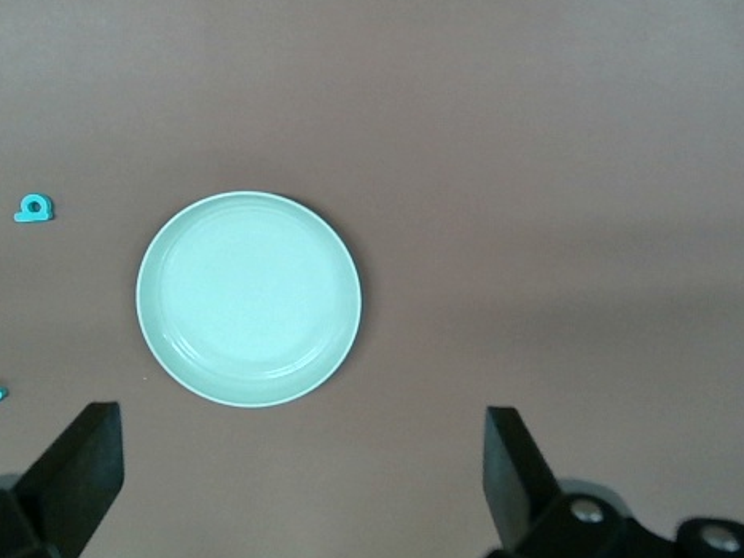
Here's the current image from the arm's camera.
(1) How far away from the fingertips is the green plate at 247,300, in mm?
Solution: approx. 413 mm
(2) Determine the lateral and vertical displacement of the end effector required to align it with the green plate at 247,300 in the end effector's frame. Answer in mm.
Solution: 79 mm to the left, then 83 mm down
